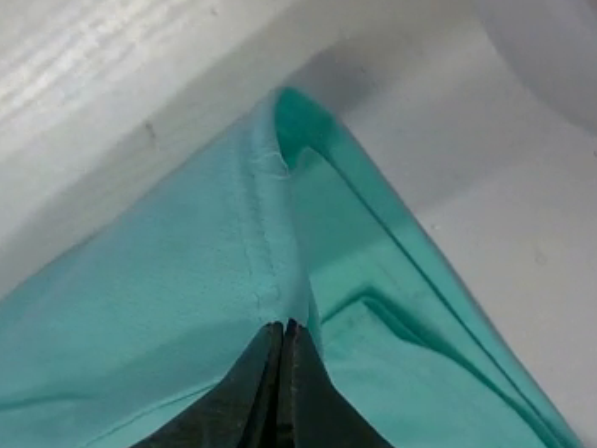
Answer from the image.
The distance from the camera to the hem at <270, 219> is 222 millimetres.
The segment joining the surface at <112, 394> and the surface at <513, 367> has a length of 161 millimetres.
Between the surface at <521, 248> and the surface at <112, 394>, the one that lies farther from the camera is the surface at <112, 394>.
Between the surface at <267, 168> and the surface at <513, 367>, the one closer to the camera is the surface at <267, 168>.
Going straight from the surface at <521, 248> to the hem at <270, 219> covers 86 millimetres.
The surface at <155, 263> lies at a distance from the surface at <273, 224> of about 48 millimetres.
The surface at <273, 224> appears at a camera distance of 223 millimetres.
